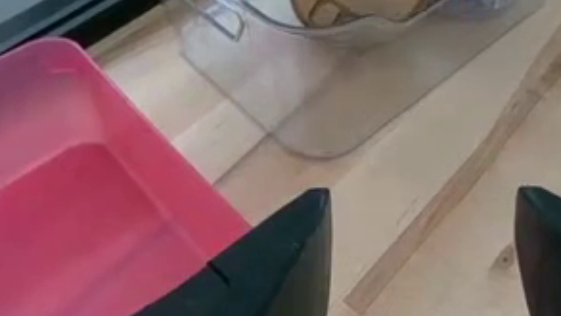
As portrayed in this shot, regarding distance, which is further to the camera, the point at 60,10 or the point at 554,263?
the point at 60,10

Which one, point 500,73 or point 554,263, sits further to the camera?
point 500,73

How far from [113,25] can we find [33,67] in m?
0.103

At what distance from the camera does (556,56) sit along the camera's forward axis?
1.219 feet

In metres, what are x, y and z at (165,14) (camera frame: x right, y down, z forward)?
(-0.074, -0.095, 0.414)

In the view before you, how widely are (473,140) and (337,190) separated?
0.272 feet

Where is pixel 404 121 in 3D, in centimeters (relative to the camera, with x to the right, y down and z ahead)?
(7.2, -2.1, 35.1)

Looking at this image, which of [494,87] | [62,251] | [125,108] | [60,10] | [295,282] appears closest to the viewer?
[295,282]

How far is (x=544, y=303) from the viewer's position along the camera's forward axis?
89mm

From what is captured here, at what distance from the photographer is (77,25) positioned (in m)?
0.395

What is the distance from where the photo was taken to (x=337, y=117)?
0.355 metres

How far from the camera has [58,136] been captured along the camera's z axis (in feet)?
1.144

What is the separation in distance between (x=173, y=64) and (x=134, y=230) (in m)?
0.114

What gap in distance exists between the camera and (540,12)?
39.6 cm

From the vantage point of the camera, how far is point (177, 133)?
0.358 meters

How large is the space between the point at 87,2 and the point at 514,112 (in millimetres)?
272

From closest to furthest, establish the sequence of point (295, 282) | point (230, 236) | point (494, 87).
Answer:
point (295, 282), point (230, 236), point (494, 87)

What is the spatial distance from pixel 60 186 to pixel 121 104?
0.072 m

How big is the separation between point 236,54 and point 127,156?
0.097 metres

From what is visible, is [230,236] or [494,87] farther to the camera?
[494,87]

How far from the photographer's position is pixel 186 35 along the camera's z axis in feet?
1.319

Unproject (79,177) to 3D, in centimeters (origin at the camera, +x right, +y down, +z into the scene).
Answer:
(-10.4, 0.9, 34.6)

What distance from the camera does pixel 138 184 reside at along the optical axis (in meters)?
0.340
